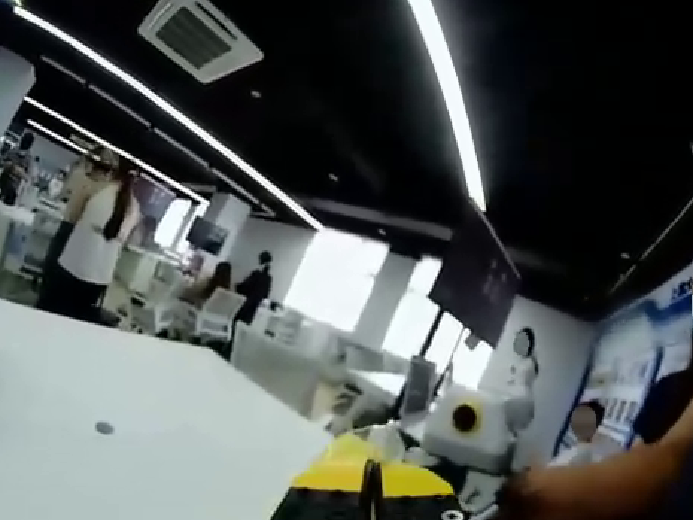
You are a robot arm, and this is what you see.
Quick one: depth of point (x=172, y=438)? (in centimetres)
47.9 cm.
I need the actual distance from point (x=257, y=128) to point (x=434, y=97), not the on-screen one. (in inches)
87.5 in.
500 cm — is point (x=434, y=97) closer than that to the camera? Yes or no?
Yes.
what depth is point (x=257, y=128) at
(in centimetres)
352.1 cm.
